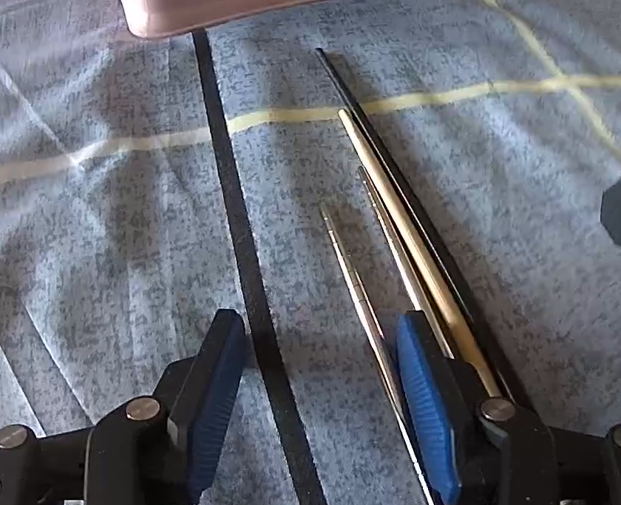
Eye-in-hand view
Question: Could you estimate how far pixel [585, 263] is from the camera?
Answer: The camera is 5.6in from pixel [585, 263].

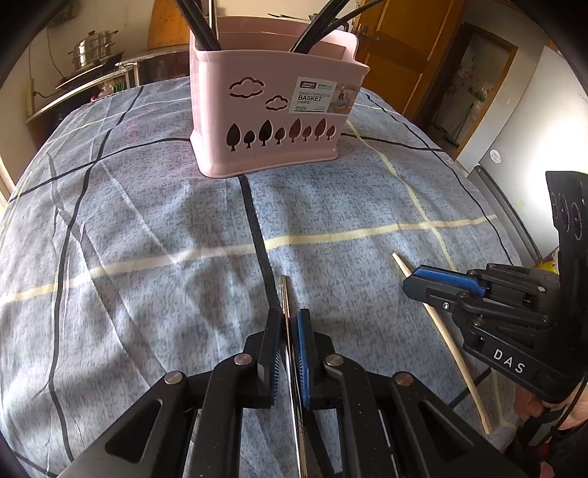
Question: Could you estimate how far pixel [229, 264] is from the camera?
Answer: The camera is 5.5in from pixel [229, 264].

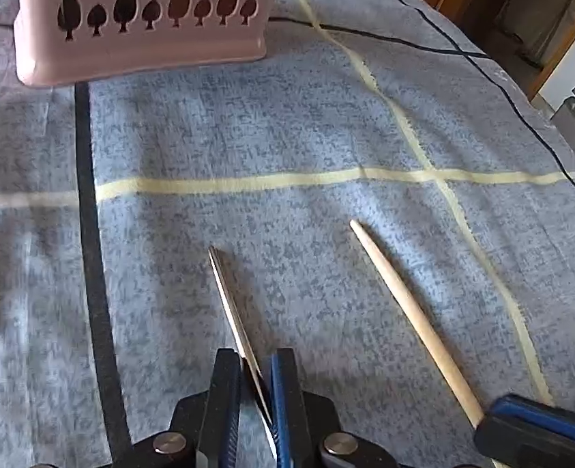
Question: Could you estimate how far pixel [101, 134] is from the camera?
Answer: The camera is 6.4in from pixel [101, 134].

